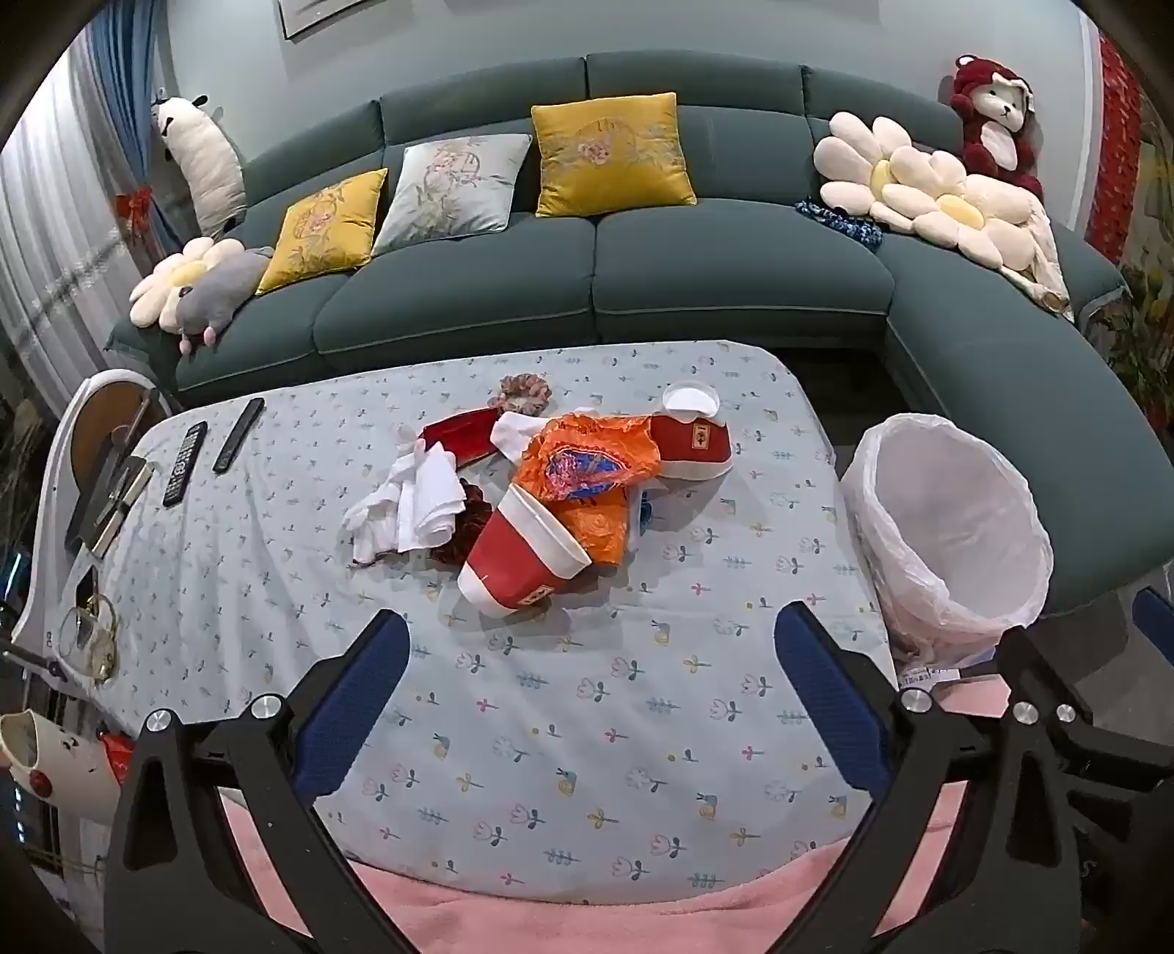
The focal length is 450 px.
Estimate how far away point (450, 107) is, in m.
1.050
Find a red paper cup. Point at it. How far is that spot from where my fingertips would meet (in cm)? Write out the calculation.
Where the fingertips would meet: at (588, 593), depth ≈ 13.1 cm
Red paper cup: at (523, 558), depth ≈ 31.8 cm
Forward = object depth − fingertip depth = 31.8 − 13.1 = 18.7 cm
Right of the fingertips ≈ -4.7 cm
Down from the fingertips ≈ 2.4 cm
Straight-line distance = √(forward² + right² + down²) = √(18.7² + (-4.7)² + 2.4²) = 19.4 cm
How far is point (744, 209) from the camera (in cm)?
98.9
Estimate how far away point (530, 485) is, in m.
0.376
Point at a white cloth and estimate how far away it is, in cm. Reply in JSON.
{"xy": [413, 508], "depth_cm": 38.5}
